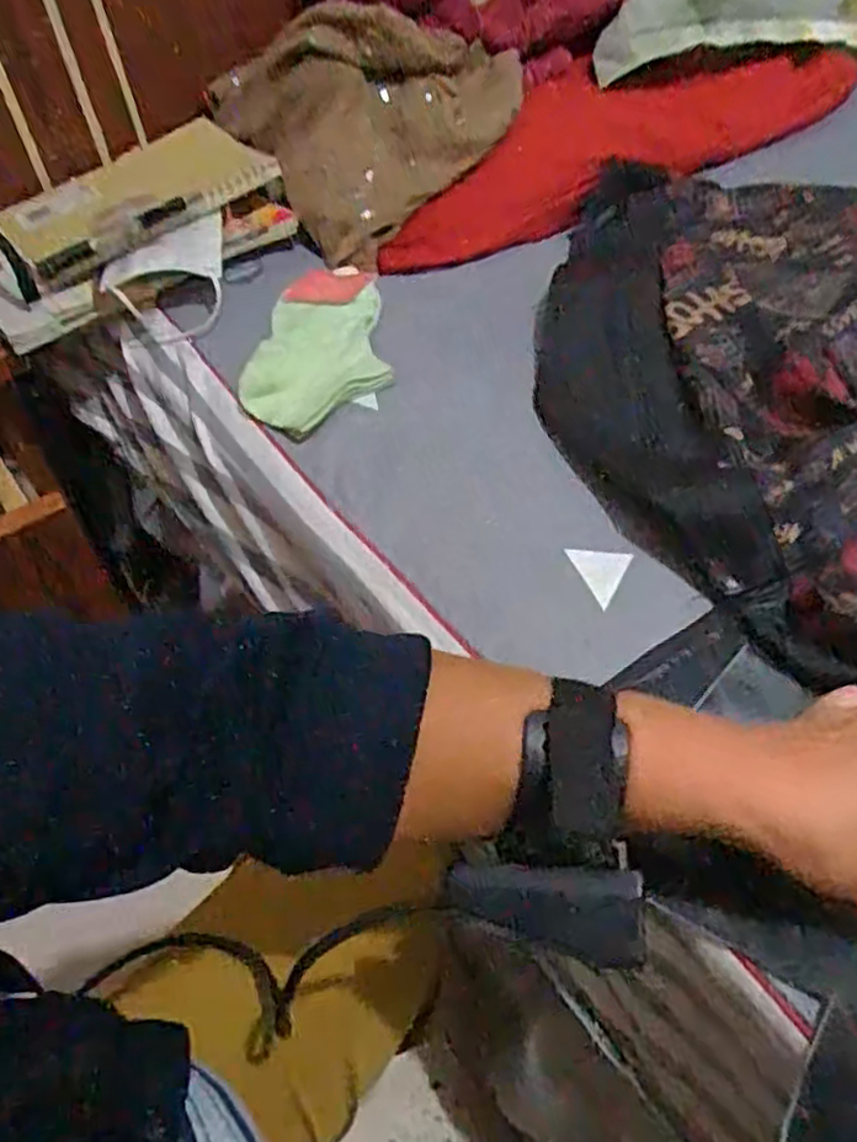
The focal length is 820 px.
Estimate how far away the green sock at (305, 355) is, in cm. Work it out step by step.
Edges: (307, 273), (306, 437)
Physical span ≈ 11.8 cm
Apparent span = √((307 - 306)² + (437 - 273)²) = 164 px
Distance = focal length × physical span / apparent span = 820 × 11.8 / 164 = 59.0 cm
